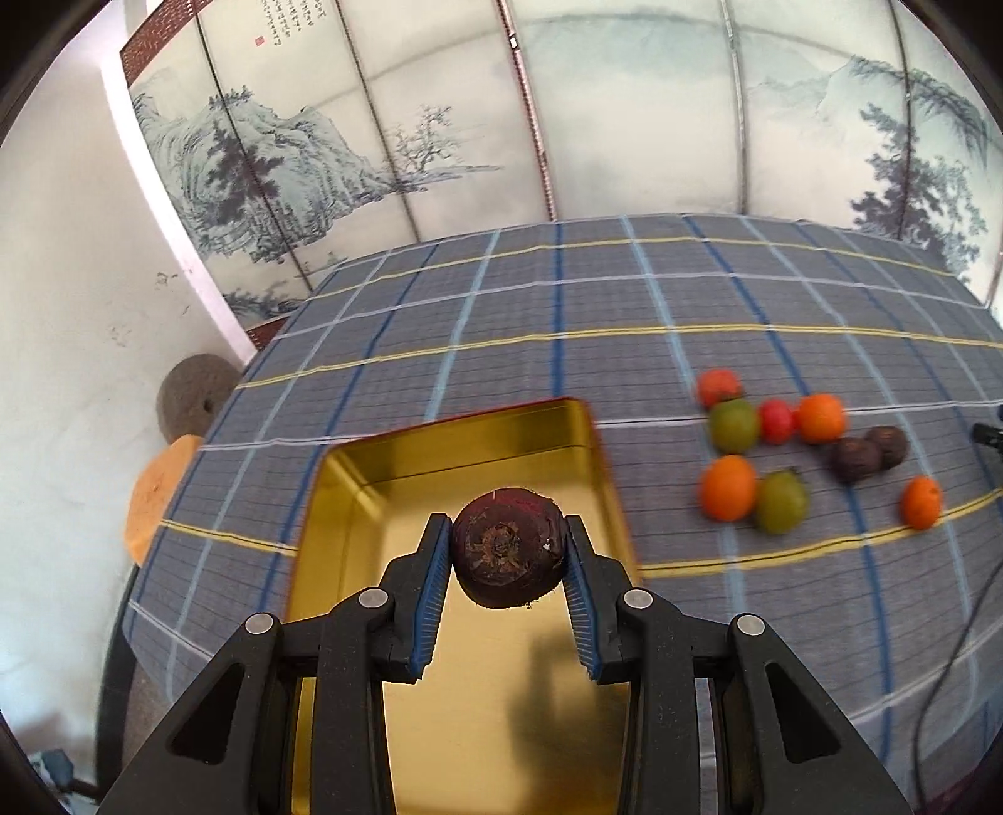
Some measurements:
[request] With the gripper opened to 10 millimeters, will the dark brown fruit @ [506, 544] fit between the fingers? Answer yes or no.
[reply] no
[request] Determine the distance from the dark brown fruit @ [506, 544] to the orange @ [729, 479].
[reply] 153 millimeters
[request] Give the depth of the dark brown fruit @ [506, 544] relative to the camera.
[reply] 96 millimeters
